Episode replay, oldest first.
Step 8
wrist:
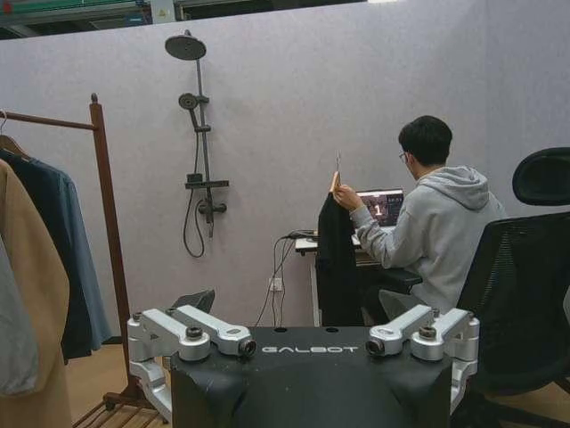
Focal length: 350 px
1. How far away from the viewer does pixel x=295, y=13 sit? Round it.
2.1 m.
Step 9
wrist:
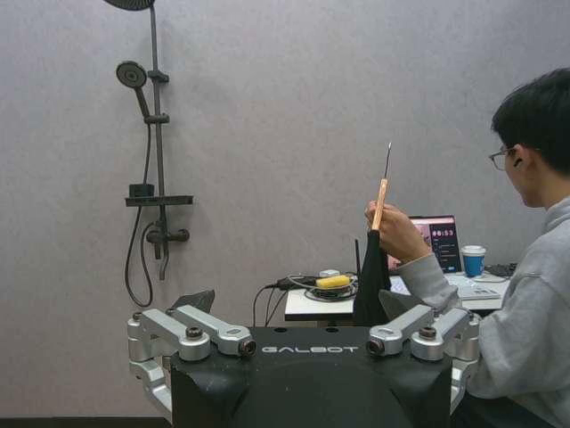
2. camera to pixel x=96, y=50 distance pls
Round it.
1.6 m.
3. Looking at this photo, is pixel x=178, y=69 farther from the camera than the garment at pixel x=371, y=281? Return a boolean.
True
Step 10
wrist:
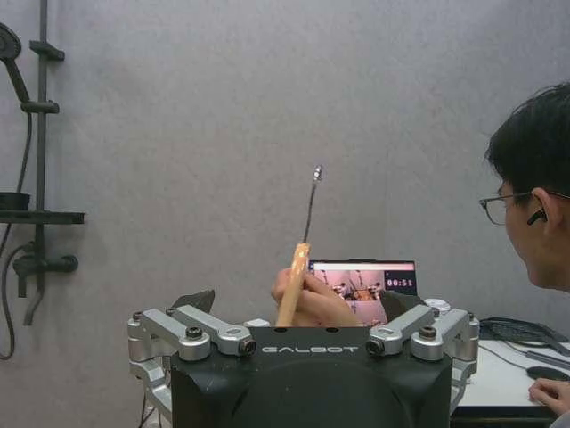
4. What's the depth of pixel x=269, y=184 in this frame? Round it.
1.2 m.
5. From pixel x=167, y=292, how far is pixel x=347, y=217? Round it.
0.7 m.
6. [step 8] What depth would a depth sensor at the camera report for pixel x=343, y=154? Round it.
2.3 m.
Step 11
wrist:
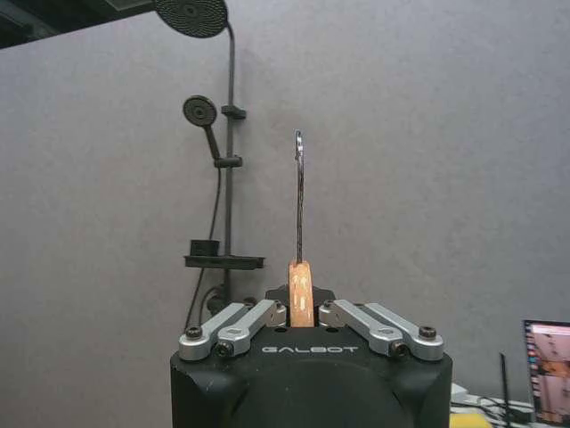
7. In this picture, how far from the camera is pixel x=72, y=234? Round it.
1.6 m.
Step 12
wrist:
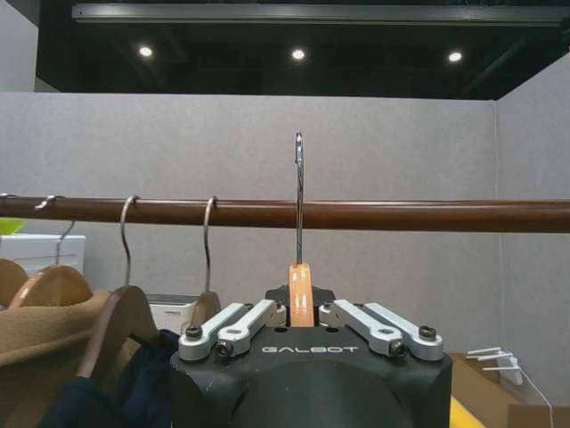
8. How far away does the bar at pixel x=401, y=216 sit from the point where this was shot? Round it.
0.3 m.
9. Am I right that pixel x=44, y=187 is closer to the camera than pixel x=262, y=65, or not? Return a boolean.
True
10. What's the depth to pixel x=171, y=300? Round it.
1.6 m.
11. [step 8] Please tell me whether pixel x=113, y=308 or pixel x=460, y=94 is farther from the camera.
Pixel x=113, y=308.
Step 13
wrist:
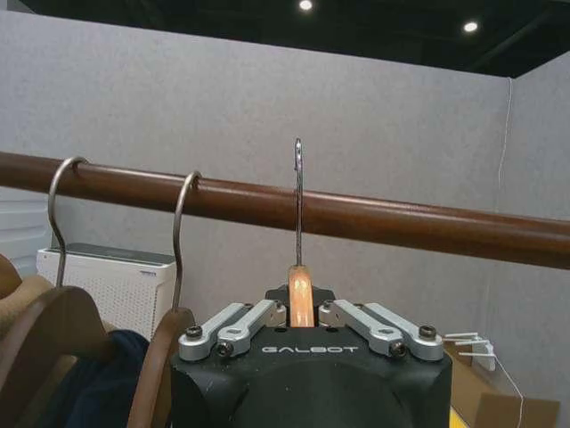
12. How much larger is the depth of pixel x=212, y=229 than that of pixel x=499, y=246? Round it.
1.7 m.
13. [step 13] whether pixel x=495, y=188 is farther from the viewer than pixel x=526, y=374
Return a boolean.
True
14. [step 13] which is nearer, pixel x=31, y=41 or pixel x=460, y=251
Pixel x=460, y=251.
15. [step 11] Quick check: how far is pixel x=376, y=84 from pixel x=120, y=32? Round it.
1.2 m.
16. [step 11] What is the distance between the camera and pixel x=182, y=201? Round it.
1.4 m.
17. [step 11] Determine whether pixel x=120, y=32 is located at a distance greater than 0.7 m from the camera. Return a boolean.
True
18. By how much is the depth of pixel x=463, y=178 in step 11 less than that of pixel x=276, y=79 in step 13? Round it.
0.8 m.
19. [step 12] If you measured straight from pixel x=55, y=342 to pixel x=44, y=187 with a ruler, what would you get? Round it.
2.1 m.
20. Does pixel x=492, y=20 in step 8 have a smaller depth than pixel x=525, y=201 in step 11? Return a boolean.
False
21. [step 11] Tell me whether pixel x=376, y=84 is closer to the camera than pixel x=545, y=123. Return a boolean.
False
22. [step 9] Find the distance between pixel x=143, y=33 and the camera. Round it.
1.6 m.
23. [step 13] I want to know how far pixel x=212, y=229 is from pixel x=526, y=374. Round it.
1.6 m.
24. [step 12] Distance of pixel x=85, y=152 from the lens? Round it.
2.0 m.
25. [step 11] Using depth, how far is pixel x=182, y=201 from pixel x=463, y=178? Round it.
1.0 m.
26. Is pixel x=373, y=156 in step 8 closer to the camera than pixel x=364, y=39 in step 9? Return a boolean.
False
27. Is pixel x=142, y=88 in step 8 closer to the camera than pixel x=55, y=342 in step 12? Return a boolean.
False
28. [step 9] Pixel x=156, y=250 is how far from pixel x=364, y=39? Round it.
1.3 m.
